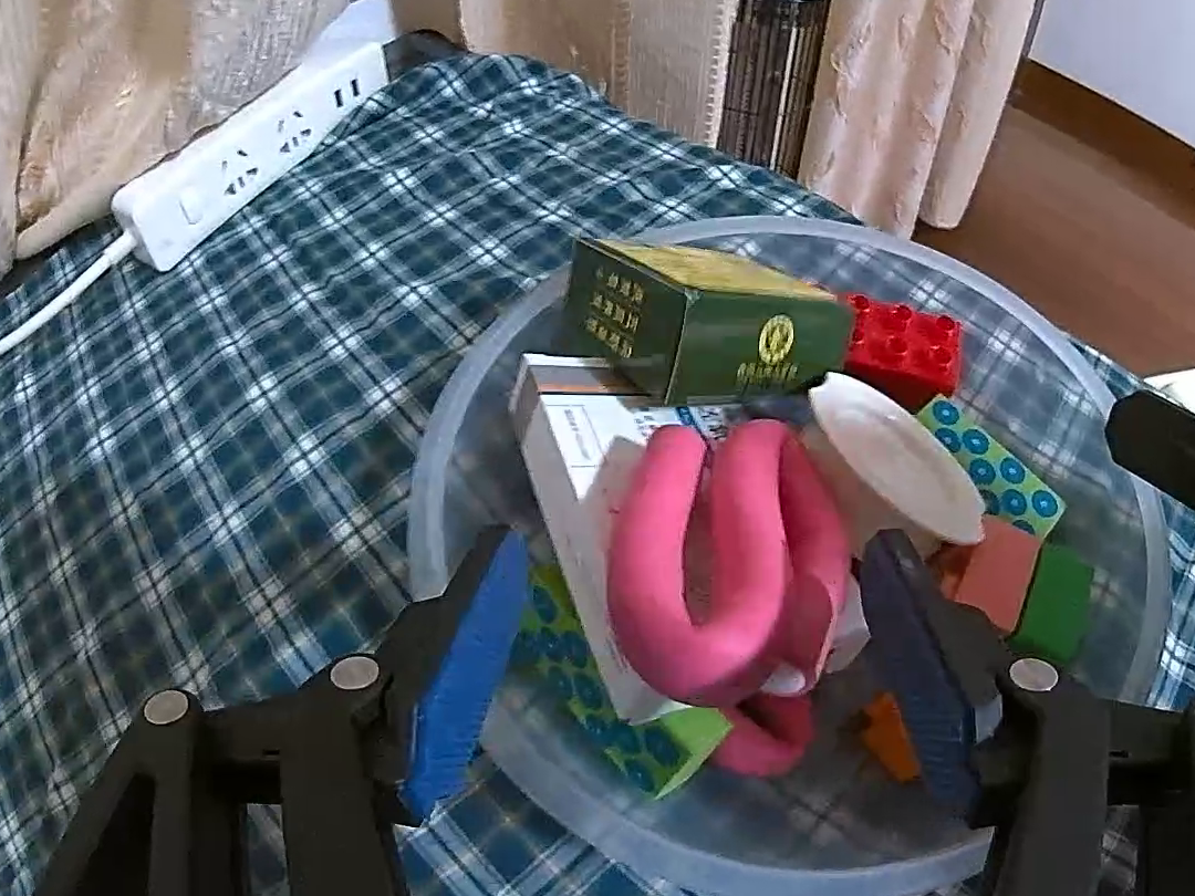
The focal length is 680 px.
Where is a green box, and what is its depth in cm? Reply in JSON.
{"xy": [703, 322], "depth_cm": 16.9}
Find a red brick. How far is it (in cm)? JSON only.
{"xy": [911, 343], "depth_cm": 22.7}
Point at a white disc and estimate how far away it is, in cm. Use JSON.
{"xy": [899, 462], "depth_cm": 17.0}
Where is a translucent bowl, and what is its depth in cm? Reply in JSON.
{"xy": [991, 298], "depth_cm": 23.5}
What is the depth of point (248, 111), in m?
0.287
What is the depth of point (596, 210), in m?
0.302
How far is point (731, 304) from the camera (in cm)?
17.1
